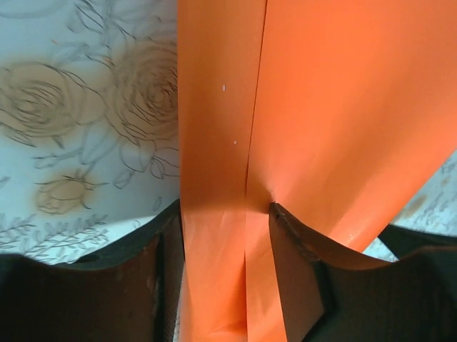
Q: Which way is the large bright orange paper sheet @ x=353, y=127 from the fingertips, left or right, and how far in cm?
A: Estimate: 7.1cm right.
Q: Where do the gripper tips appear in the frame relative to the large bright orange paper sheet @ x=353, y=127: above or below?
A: In the frame, the gripper tips are below the large bright orange paper sheet @ x=353, y=127.
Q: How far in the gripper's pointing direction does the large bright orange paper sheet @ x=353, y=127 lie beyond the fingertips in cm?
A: It's 4.1cm.
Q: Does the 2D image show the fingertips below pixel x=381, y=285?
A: No.
